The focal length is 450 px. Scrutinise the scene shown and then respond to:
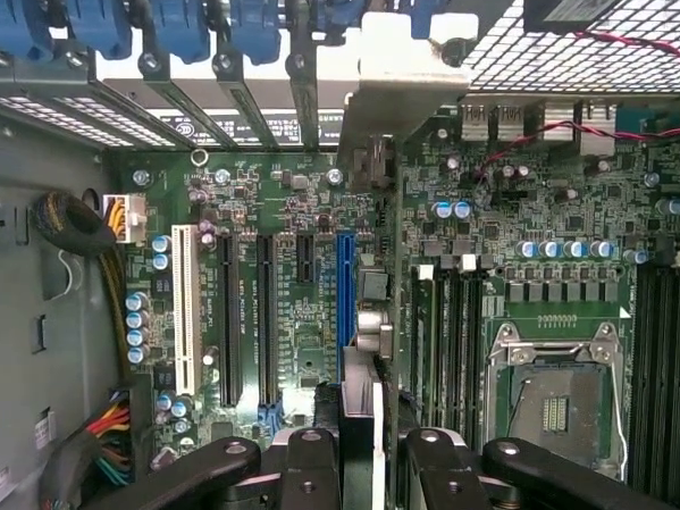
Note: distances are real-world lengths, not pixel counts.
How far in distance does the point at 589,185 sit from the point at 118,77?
0.227 m

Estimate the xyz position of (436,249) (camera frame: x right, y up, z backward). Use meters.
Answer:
(0.050, 0.003, -0.233)

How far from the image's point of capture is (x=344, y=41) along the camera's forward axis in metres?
0.124

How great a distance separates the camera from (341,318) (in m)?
0.231

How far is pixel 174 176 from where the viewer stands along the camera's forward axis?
0.756ft

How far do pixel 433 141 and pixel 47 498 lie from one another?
0.232 m

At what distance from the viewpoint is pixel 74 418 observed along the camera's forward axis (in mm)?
196

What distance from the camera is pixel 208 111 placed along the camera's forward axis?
0.529ft

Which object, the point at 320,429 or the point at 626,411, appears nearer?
the point at 320,429

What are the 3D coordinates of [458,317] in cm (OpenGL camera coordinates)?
(6.2, -3.3, -23.7)

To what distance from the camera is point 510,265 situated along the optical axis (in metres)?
0.239

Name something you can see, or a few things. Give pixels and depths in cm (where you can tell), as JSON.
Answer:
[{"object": "gpu", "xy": [404, 85]}, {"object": "processor socket", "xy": [555, 409], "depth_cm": 24.3}]

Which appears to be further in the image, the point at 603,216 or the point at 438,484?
the point at 603,216

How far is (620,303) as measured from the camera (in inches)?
9.56

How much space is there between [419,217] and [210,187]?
11.0 centimetres

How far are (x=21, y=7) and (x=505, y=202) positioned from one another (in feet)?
0.697

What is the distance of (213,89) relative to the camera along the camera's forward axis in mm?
136

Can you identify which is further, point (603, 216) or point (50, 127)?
point (603, 216)
